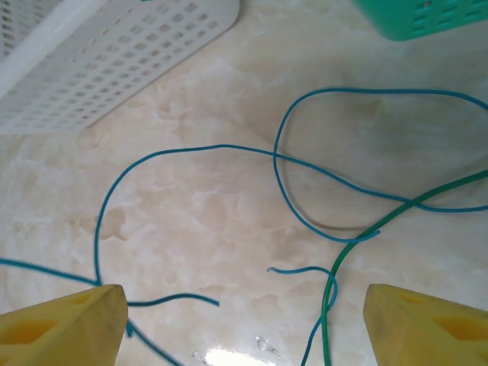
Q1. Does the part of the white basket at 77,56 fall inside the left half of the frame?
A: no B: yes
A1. B

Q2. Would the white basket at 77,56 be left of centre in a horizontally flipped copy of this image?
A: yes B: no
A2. B

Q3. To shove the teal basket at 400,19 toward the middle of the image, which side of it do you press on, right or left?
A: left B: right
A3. B

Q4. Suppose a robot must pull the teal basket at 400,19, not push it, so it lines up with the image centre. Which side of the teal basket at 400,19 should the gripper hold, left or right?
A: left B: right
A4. A

